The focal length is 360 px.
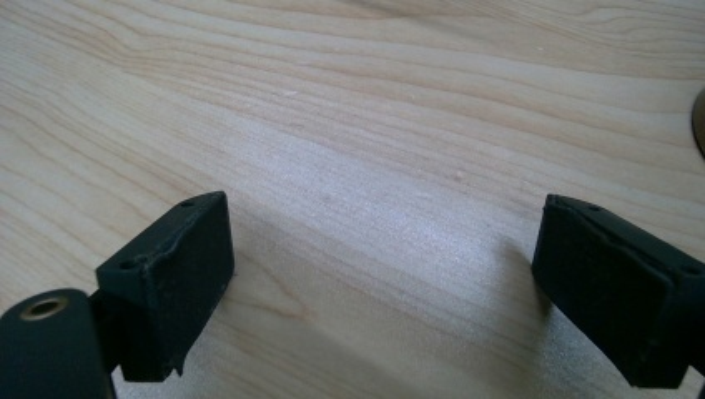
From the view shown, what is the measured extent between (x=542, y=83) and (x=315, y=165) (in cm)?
8.8

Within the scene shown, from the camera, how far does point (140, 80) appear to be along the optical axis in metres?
0.13

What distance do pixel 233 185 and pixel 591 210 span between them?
0.10m

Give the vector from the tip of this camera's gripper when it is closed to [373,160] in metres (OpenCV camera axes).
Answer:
(-0.002, -0.021, 0.003)

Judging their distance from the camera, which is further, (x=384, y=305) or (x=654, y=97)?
(x=654, y=97)

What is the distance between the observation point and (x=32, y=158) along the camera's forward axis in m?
0.12

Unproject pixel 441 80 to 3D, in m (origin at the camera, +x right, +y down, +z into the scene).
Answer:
(0.033, -0.043, 0.130)

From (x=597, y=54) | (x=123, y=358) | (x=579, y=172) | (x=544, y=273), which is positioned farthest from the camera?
(x=597, y=54)

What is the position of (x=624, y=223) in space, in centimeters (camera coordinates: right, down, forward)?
(5.5, 0.5, 7.2)

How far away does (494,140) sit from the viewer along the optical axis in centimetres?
11.9

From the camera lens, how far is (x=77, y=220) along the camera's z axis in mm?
106

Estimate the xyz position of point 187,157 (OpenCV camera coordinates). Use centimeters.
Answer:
(-5.3, -1.4, 11.6)

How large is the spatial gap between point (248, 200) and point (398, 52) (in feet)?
0.26

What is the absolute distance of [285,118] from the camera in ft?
0.40

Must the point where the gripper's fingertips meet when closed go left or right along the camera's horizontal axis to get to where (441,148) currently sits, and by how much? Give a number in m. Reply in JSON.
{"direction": "right", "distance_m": 0.020}

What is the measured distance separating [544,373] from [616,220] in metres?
0.04

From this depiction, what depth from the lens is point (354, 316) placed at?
0.09 metres

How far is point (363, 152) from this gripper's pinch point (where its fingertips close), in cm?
2.5

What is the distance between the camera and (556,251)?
82 millimetres

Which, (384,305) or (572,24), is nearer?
(384,305)

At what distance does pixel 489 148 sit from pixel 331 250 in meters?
0.06

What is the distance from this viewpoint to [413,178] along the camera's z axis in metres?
0.11

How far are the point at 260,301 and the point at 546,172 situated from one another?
9.5 cm

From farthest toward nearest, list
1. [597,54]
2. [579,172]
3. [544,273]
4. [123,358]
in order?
[597,54]
[579,172]
[544,273]
[123,358]

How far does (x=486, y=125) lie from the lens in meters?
0.12

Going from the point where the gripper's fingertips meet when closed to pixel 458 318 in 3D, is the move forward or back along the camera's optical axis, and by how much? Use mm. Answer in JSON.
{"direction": "back", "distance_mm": 18}

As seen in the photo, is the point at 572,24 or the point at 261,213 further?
the point at 572,24
